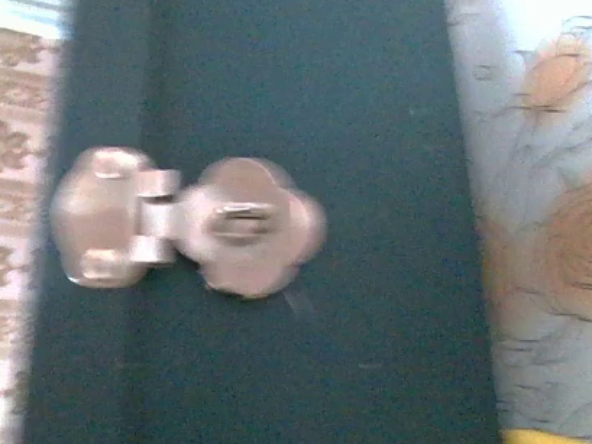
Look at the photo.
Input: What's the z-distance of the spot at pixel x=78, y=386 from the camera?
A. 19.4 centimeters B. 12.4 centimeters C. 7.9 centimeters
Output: C. 7.9 centimeters
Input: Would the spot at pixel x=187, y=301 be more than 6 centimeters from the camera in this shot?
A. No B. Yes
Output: B. Yes
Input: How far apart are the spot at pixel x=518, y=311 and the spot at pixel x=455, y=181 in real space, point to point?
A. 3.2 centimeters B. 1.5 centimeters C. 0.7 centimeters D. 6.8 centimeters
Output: A. 3.2 centimeters
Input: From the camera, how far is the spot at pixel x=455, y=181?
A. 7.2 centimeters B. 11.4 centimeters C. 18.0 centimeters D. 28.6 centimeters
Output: B. 11.4 centimeters
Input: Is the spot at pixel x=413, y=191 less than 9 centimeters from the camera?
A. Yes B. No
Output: B. No
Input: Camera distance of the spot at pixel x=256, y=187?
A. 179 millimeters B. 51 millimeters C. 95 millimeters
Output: C. 95 millimeters
